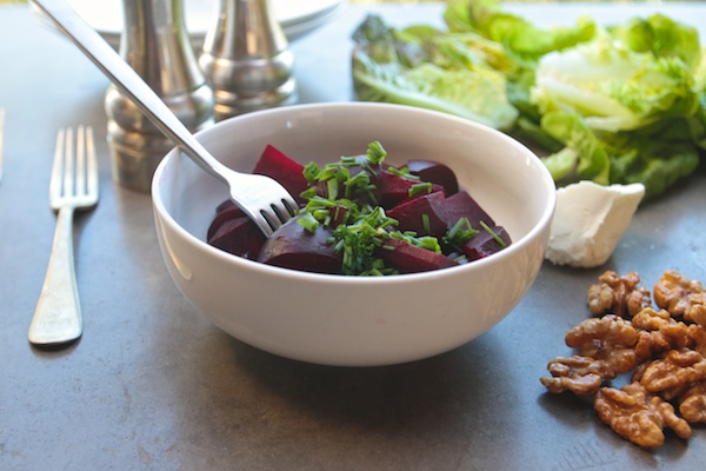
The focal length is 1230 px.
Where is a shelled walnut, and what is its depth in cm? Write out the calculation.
Position in the image: (618, 294)
Edge pixels: (587, 296), (648, 293)
Span in the image = √((648 - 587)² + (296 - 293)²) = 61 px
Real span ≈ 2.5 cm
Distance from the camera = focal length · real span / span in the image = 1230 · 2.5 / 61 = 50.4 cm
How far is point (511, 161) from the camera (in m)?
0.515
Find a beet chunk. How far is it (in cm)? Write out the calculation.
Position in the image: (301, 249)
Edge pixels: (265, 243), (341, 257)
Span in the image = √((341 - 265)² + (257 - 243)²) = 77 px
Real span ≈ 2.9 cm
Distance from the camera = focal length · real span / span in the image = 1230 · 2.9 / 77 = 46.3 cm
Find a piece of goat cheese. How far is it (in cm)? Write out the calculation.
Position in the image: (591, 221)
Edge pixels: (550, 260), (641, 184)
Span in the image = √((641 - 550)² + (260 - 184)²) = 119 px
Real span ≈ 5.3 cm
Distance from the camera = focal length · real span / span in the image = 1230 · 5.3 / 119 = 54.8 cm
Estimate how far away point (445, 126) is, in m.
0.541
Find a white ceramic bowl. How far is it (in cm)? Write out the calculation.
Position in the image: (357, 300)
Edge pixels: (159, 240), (547, 233)
Span in the image = √((547 - 159)² + (240 - 233)²) = 388 px
Real span ≈ 14.0 cm
Distance from the camera = focal length · real span / span in the image = 1230 · 14.0 / 388 = 44.4 cm
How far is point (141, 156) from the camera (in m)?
0.603
